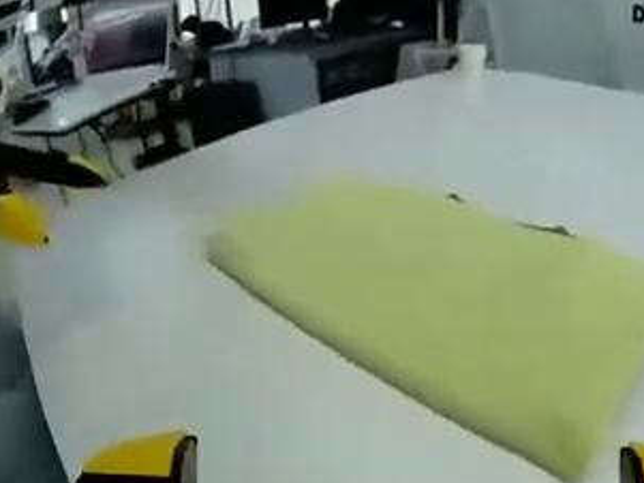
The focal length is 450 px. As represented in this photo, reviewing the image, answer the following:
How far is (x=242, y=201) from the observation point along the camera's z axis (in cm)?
53.6

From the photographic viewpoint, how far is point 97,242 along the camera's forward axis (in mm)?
511

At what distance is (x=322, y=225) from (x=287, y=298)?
11.6 cm

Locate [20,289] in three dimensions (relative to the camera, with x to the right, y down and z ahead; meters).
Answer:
(-0.359, 0.055, 0.446)

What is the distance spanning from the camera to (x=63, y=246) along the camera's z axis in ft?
1.703

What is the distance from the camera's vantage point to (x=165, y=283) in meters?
0.409

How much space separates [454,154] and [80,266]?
493 millimetres

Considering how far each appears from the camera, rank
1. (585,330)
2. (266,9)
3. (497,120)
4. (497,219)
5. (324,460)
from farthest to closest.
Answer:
(266,9), (497,120), (497,219), (585,330), (324,460)

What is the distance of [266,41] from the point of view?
2534 mm

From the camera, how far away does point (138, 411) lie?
27.6 centimetres

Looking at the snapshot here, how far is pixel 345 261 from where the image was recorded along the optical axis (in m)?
0.393

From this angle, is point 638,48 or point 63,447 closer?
point 63,447

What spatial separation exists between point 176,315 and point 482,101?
0.717 meters

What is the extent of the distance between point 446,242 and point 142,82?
2.076 ft

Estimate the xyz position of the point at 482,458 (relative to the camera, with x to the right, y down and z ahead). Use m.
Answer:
(0.081, 0.116, 0.209)

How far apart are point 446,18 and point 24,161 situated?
273.3cm

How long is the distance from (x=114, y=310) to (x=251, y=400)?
0.184 metres

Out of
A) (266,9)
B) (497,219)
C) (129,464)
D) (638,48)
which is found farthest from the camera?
(266,9)

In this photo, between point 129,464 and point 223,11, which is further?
point 223,11

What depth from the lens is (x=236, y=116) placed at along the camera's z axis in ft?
9.073

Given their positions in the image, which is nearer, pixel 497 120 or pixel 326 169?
pixel 326 169

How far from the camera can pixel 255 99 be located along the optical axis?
270.0 centimetres

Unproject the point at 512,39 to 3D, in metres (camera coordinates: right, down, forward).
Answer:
(0.526, -0.588, 1.125)
